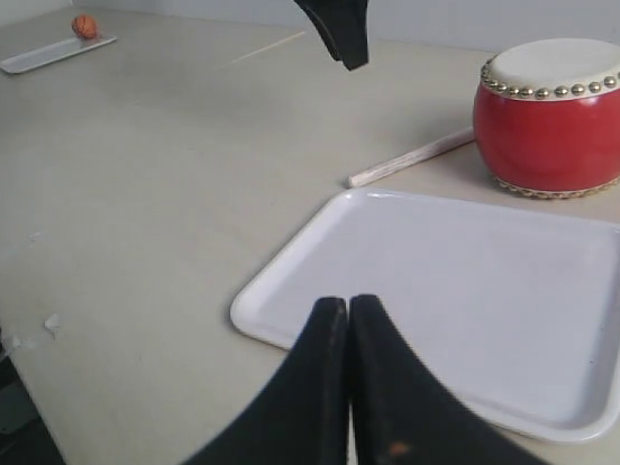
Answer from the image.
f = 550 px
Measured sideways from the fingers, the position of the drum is 17.3 centimeters right.
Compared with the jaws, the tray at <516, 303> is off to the right.
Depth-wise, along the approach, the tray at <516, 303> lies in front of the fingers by 22.6 centimeters.
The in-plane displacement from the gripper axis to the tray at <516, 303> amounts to 12.3 centimeters right and 13.7 centimeters down.
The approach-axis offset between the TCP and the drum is 31.8 centimeters.
